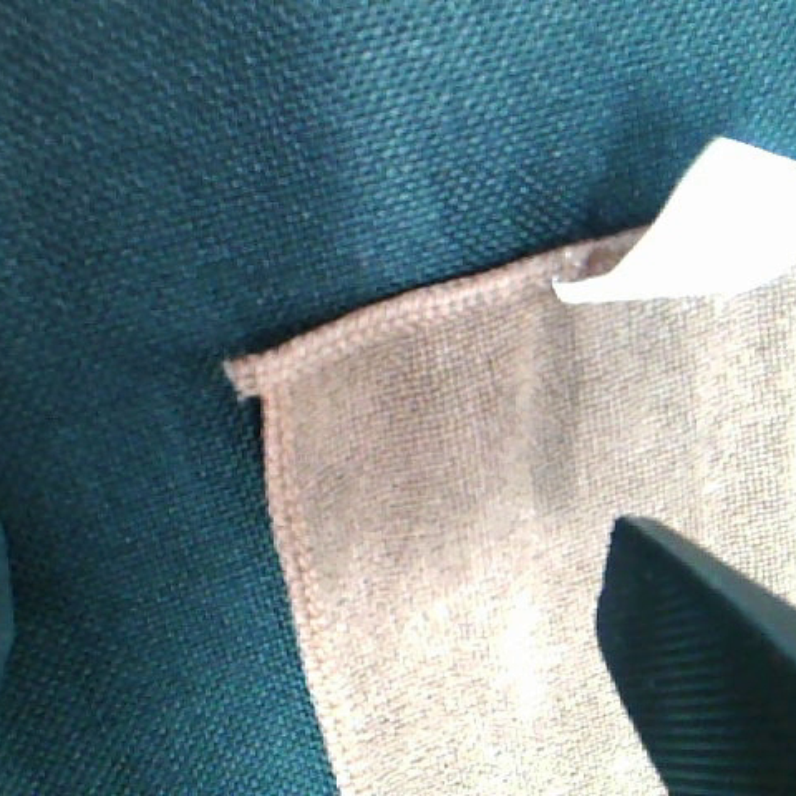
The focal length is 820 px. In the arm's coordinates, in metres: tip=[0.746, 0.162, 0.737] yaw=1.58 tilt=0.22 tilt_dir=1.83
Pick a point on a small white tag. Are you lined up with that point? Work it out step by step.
Small white tag: at (747, 208)
Where the gripper would land: (302, 566)
Gap right in the picture ≈ 0.065 m
Gap up in the picture ≈ 0.053 m
Picture right, in the arm's axes = (cos(yaw), sin(yaw)) = (cos(1.58), sin(1.58)) = (-0.009, 1.000)
Picture up, in the arm's axes = (-sin(yaw), cos(yaw)) = (-1.000, -0.009)
Move = gap right × picture right + gap up × picture up = 0.065 × (-0.009, 1.000) + 0.053 × (-1.000, -0.009) = (-0.054, 0.065) m
New position = tip + move = (0.746, 0.162) + (-0.054, 0.065) = (0.692, 0.227) m
Length of the move = √((-0.054)² + 0.065²) = 0.085 m
Lined up (within 0.02 m)? 0.085 ≥ 0.02, so no
